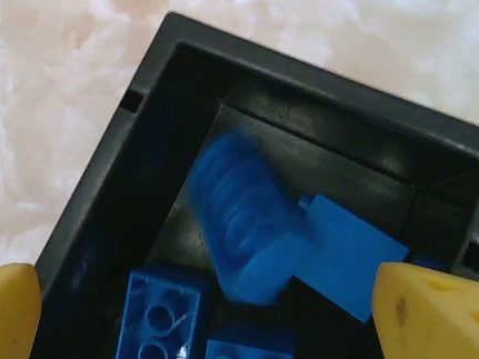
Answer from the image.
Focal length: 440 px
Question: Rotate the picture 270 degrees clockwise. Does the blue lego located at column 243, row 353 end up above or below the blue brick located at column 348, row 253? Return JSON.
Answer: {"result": "below"}

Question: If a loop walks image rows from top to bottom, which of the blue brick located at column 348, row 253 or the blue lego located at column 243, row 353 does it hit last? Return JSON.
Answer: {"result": "the blue lego"}

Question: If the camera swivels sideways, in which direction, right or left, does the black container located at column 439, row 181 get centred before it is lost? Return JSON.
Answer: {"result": "right"}

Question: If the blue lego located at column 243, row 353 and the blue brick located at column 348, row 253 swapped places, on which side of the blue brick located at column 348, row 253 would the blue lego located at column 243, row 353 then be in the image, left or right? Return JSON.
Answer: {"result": "right"}

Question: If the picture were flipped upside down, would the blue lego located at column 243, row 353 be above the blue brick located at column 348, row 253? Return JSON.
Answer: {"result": "yes"}

